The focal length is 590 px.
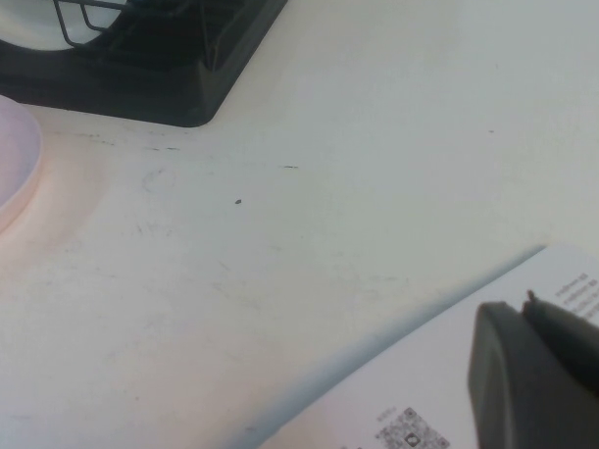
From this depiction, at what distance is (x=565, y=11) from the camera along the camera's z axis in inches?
21.46

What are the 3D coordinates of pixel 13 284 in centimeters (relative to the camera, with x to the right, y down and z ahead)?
(-14.0, 3.0, 29.1)

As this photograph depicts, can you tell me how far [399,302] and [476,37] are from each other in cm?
31.2

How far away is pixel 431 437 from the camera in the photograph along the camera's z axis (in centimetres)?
21.6

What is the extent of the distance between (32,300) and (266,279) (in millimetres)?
112

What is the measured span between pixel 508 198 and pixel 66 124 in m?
0.288

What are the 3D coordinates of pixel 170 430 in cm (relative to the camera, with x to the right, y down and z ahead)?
(-5.0, 8.0, 23.0)

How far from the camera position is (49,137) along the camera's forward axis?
39.0cm

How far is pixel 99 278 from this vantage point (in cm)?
29.4

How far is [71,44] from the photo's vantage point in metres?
0.408

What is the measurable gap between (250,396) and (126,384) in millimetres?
52

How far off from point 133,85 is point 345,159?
15.0 centimetres

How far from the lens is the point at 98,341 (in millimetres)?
264

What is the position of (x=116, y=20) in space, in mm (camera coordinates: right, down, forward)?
(-131, -146, 425)

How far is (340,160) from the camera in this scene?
1.212ft

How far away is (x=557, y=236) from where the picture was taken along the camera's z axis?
1.032ft

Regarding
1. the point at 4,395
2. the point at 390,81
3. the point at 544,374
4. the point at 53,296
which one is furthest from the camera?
the point at 390,81

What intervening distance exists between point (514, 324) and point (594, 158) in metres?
0.306

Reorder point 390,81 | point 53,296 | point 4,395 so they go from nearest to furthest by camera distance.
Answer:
point 4,395 < point 53,296 < point 390,81

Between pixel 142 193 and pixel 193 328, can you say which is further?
pixel 142 193

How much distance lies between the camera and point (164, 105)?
0.397 meters

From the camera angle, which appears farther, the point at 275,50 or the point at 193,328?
the point at 275,50

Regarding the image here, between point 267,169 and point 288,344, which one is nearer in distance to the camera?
point 288,344
